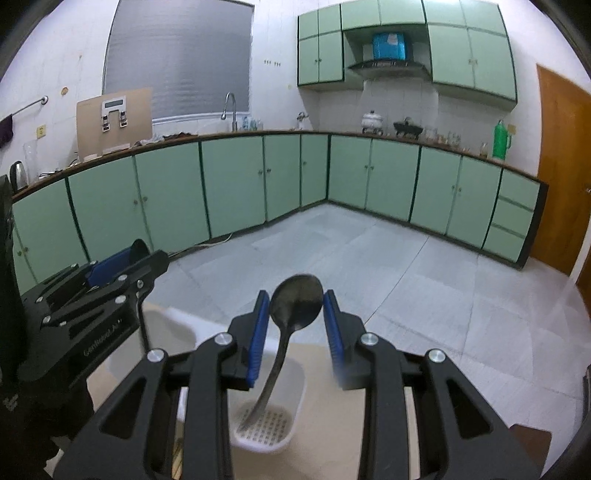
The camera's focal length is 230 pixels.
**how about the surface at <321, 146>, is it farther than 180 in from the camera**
No

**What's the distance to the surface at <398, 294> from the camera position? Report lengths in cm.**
110.1 cm

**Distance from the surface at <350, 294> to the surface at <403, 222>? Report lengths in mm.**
1126 mm

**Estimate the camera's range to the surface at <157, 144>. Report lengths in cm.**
103.4 cm

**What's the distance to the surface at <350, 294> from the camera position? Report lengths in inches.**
44.2 in

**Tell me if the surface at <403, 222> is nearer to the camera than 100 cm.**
No

